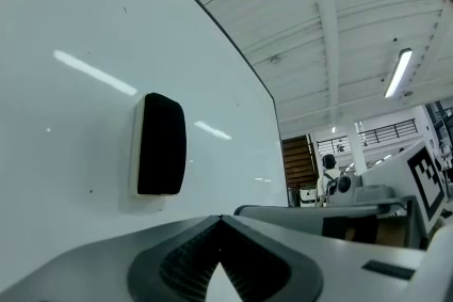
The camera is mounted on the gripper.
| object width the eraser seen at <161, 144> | 6.2 cm |
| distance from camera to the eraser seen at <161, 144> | 17.1 cm |
